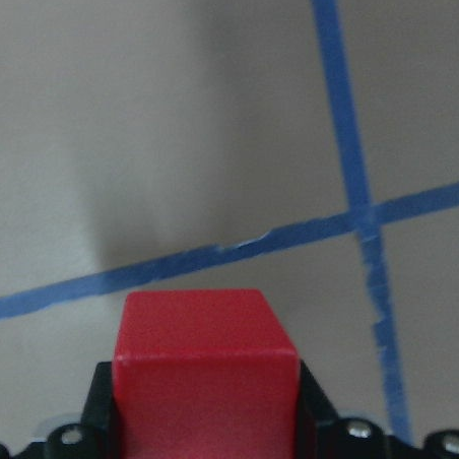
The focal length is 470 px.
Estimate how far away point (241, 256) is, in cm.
22.1
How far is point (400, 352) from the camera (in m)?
0.228
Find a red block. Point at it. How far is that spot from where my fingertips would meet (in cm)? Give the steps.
Where the fingertips would meet: at (198, 385), depth ≈ 16.0 cm
Red block: at (205, 365), depth ≈ 12.4 cm
Ahead = object depth - fingertip depth = 12.4 - 16.0 = -3.6 cm
Right of the fingertips ≈ -0.1 cm
Down from the fingertips ≈ -1.9 cm
Straight-line distance = √(ahead² + right² + down²) = √((-3.6)² + (-0.1)² + (-1.9)²) = 4.1 cm
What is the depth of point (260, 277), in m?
0.223
